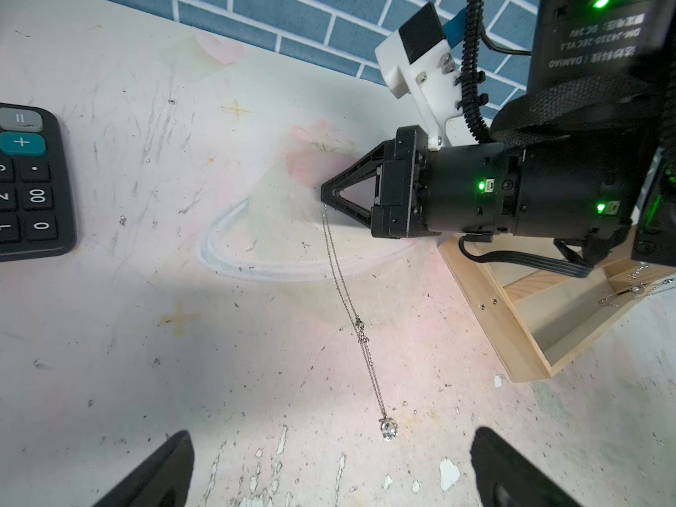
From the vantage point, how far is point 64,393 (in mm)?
155

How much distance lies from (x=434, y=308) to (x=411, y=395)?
0.086 m

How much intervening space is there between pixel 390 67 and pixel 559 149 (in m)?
0.136

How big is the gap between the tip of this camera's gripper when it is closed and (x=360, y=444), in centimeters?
13.5

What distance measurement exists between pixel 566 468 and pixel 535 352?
0.110 metres

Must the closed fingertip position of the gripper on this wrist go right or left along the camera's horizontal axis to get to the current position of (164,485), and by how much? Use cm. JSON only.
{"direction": "left", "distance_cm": 4.5}

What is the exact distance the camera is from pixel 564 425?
0.919 ft

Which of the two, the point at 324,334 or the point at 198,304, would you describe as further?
the point at 324,334

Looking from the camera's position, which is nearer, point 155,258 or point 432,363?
point 155,258

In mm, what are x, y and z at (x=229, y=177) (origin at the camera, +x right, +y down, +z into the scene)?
(-100, -64, 263)

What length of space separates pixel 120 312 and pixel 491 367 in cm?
31.9

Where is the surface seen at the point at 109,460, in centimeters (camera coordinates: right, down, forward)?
(-12.8, 10.8, 14.9)

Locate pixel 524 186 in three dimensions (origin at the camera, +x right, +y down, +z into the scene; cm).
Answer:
(10.5, -3.5, 16.5)

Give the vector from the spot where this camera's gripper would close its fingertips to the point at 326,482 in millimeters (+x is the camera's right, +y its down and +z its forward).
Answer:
(-6, 89, 92)

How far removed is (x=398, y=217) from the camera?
0.640 feet

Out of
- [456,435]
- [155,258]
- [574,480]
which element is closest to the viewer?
[155,258]

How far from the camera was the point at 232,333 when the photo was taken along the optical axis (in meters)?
0.204

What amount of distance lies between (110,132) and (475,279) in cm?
35.8

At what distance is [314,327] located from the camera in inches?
9.05

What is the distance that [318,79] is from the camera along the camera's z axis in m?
0.384

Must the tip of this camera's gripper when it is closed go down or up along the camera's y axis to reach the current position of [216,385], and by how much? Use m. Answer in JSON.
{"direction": "down", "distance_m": 0.027}

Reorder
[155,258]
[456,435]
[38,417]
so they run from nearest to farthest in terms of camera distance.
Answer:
[38,417], [155,258], [456,435]

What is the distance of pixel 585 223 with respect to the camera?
0.485ft

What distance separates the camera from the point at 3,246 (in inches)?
6.53

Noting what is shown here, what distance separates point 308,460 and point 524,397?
22.5cm

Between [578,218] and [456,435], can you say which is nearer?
[578,218]

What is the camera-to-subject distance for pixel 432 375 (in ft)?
0.822
